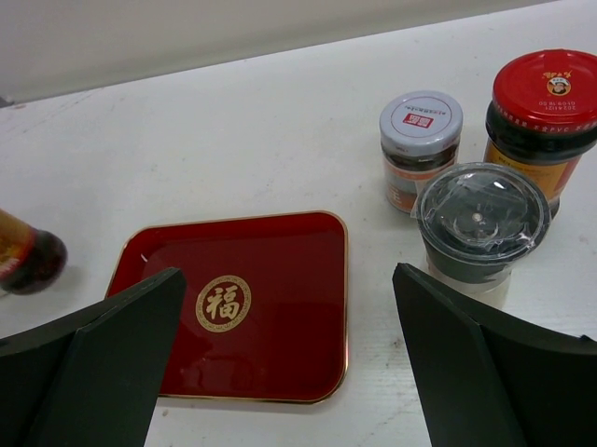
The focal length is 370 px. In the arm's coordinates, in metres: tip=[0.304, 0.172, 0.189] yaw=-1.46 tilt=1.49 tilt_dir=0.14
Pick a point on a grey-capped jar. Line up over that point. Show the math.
Grey-capped jar: pixel (421, 139)
Spot straight below the gripper: (354, 374)
Gap right in the image ≈ 0.077 m
Gap up in the image ≈ 0.135 m
Image right, in the arm's axes = (cos(yaw), sin(yaw)) = (cos(-1.46), sin(-1.46)) = (0.111, -0.994)
Image up, in the arm's axes = (-sin(yaw), cos(yaw)) = (0.994, 0.111)
Move = gap right × image right + gap up × image up = 0.077 × (0.111, -0.994) + 0.135 × (0.994, 0.111) = (0.143, -0.062) m
Goal = tip + move = (0.304, 0.172) + (0.143, -0.062) = (0.447, 0.110) m
Length of the move = √(0.143² + (-0.062)²) = 0.156 m
Already lined up (within 0.02 m)? 0.156 ≥ 0.02, so no
